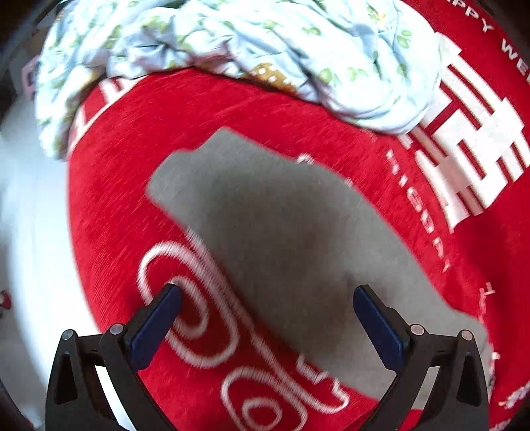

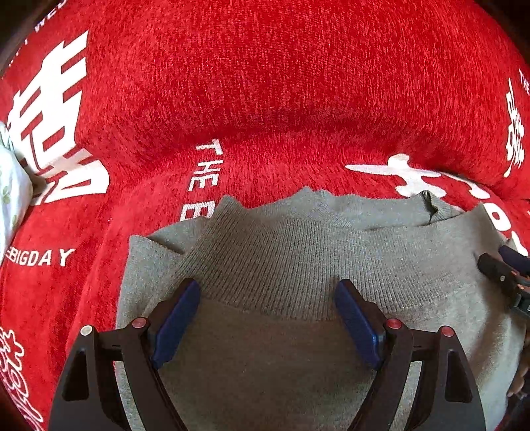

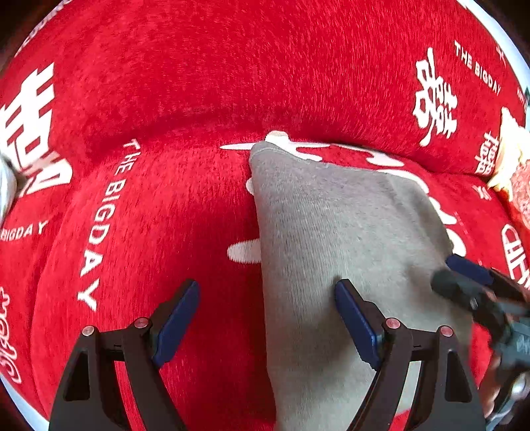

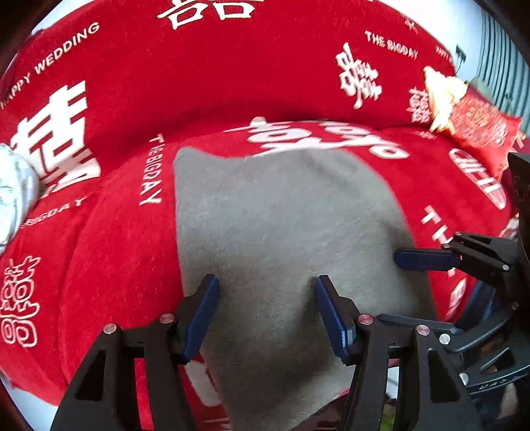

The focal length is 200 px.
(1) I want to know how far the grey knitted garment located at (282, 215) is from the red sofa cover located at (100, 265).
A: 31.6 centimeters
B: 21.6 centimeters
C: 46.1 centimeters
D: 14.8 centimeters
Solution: B
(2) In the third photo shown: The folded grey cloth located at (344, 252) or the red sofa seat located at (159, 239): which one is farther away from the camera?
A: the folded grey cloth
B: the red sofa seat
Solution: B
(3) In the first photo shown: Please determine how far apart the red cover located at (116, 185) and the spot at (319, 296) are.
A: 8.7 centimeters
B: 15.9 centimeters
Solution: B
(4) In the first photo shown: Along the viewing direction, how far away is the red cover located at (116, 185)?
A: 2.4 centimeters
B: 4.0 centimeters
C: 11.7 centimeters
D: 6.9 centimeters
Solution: C
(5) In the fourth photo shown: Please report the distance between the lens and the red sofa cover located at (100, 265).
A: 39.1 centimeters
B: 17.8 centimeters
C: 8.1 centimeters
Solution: B
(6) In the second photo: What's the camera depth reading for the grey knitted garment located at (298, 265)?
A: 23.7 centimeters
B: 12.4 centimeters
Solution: B
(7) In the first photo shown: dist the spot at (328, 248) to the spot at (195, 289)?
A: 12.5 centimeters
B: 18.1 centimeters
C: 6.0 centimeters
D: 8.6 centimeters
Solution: D
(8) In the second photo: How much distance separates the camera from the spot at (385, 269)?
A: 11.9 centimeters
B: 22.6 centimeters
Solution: A
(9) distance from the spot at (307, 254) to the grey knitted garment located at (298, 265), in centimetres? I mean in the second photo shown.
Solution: 1.1 centimeters
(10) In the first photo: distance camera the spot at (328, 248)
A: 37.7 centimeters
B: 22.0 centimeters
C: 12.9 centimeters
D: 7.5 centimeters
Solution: C
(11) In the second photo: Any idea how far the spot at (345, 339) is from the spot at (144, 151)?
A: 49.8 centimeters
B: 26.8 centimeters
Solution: B
